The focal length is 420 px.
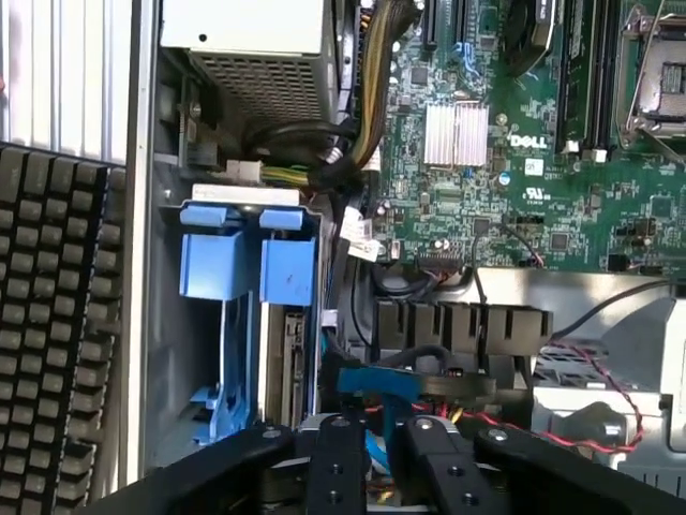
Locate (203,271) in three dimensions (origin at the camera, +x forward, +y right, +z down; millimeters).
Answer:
(175, -58, 4)

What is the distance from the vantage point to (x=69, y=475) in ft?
1.020

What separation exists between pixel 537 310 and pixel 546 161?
12.8 cm

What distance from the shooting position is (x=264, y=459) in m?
0.093

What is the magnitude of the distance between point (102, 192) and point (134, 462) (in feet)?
0.689

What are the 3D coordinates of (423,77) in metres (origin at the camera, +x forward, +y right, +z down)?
(0.305, 0.059, -0.134)

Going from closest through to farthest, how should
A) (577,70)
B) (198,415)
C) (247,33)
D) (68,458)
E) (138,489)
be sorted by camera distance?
(138,489) → (247,33) → (198,415) → (577,70) → (68,458)

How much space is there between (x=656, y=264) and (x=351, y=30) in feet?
0.912

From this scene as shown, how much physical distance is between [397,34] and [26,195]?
0.921 ft

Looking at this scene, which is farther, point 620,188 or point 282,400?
point 620,188

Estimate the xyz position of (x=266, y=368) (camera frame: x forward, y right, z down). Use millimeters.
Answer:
(184, -33, 46)

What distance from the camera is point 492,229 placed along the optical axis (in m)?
0.311

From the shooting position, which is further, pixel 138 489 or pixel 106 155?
pixel 106 155

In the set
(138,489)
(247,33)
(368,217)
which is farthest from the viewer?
(368,217)

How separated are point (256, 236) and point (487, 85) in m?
0.212

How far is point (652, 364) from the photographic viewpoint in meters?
0.239

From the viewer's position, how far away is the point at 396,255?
30.9 centimetres

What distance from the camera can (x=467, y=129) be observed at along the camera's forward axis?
29.8cm

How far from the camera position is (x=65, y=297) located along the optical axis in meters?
0.302

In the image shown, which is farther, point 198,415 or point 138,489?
point 198,415

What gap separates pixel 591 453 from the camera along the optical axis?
0.617ft

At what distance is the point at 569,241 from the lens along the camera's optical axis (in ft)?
1.019

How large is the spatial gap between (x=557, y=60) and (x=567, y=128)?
53mm
